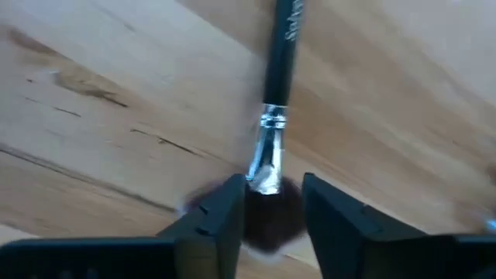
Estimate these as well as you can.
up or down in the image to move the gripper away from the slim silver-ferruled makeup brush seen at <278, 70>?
down
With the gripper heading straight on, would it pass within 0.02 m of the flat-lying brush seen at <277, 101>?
no
